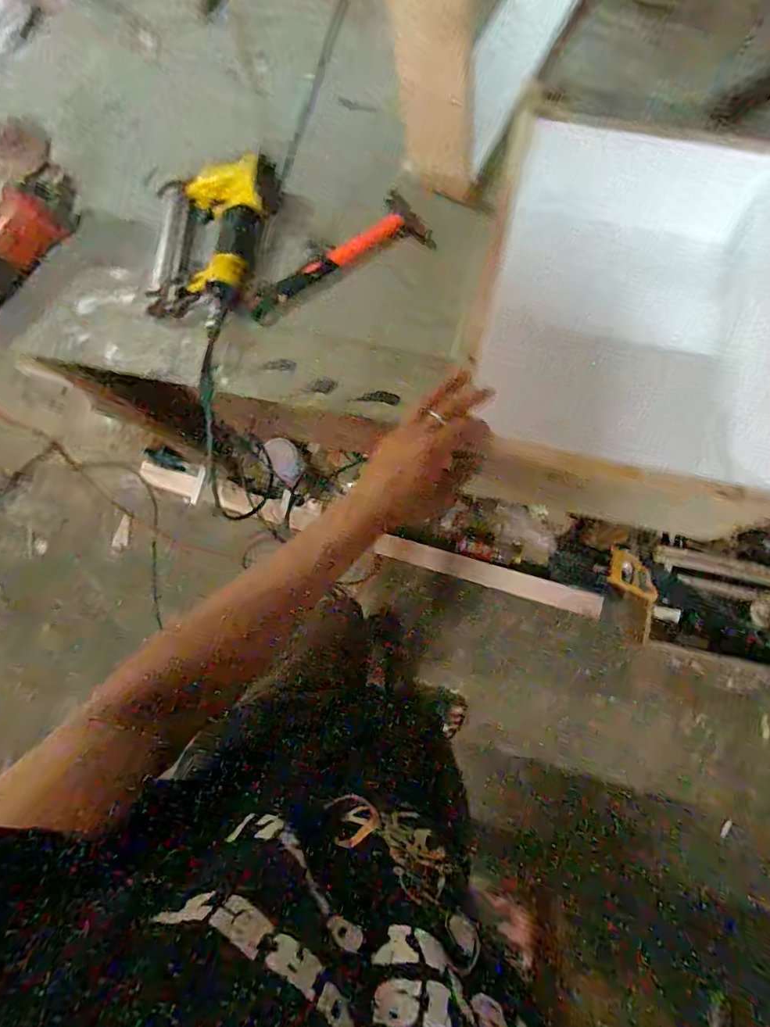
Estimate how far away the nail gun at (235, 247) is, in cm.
67.1
